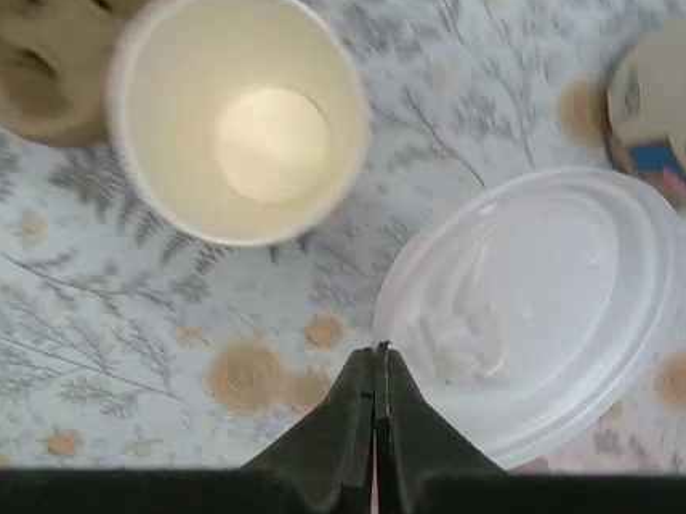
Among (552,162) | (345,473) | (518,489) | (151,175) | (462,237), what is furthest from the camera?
(552,162)

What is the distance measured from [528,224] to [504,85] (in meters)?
0.25

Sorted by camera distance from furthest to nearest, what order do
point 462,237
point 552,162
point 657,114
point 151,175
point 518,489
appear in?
point 552,162
point 657,114
point 151,175
point 462,237
point 518,489

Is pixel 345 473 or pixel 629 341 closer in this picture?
pixel 345 473

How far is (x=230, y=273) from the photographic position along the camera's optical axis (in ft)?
1.26

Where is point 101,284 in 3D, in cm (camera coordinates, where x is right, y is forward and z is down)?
(-14.3, 38.3, 1.7)

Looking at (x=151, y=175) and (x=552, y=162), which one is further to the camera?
(x=552, y=162)

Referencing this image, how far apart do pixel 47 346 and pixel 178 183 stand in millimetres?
198

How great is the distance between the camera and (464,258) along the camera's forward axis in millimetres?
154

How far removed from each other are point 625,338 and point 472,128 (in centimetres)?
23.6

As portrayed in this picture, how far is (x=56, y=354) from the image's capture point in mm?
386

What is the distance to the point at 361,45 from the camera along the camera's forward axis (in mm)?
376

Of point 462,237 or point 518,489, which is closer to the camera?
point 518,489

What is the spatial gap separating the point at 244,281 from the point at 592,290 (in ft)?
0.84

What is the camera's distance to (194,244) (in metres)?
0.38

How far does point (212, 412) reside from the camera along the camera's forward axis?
0.39m

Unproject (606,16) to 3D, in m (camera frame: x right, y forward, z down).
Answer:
(0.159, 0.375, -0.145)

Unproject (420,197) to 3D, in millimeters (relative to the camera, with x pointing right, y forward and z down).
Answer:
(47, 381, -36)

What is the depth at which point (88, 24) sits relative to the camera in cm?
34.2

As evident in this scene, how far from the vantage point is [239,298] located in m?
0.38

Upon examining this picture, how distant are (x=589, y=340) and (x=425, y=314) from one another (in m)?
0.05

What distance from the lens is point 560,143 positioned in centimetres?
37.9

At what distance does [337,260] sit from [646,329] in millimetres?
237
